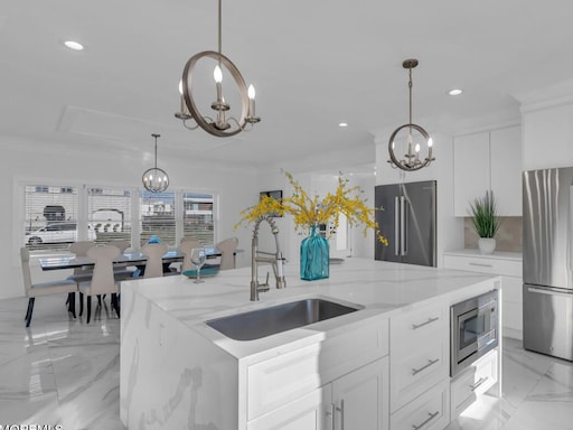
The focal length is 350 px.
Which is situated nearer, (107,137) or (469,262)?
(469,262)

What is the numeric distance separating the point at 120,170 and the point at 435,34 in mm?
5983

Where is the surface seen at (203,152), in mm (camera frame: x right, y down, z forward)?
(-1509, -1139, 6646)

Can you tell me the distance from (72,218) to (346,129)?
16.0ft

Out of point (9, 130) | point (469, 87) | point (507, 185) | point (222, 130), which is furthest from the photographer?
point (9, 130)

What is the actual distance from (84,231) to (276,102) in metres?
4.58

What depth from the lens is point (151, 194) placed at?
714cm

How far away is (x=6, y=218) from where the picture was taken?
579 centimetres

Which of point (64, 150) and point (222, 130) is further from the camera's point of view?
point (64, 150)

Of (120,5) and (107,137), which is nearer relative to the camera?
(120,5)

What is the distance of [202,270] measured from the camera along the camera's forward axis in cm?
236

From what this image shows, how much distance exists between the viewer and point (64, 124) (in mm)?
4865

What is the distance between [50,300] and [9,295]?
2.61ft

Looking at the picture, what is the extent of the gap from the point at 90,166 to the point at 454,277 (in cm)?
625

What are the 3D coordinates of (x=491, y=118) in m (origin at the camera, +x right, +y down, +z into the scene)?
(2.35, -1.10, 3.88)

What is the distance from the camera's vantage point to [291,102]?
147 inches

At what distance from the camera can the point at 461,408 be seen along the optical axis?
76.8 inches

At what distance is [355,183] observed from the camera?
32.5ft

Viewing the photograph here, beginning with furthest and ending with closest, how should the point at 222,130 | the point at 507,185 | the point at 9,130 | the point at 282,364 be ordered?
the point at 9,130 > the point at 507,185 > the point at 222,130 > the point at 282,364

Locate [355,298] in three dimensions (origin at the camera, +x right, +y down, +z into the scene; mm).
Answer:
(344, 412, 1732)

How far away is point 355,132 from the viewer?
4950mm

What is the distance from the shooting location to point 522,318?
3.43m

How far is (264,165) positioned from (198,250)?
6.07 meters
